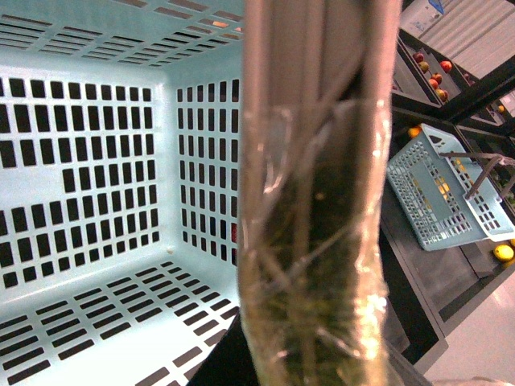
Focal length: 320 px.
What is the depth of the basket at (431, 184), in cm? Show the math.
Physical size ≈ 36.3 cm
Edge pixels: (417, 135), (470, 242)
Apparent size = √((470 − 417)² + (242 − 135)²) = 119 px
Distance = focal length × physical size / apparent size = 320 × 36.3 / 119 = 97.6 cm
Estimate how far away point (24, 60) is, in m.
0.233
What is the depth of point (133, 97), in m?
0.299
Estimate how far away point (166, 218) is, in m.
0.343
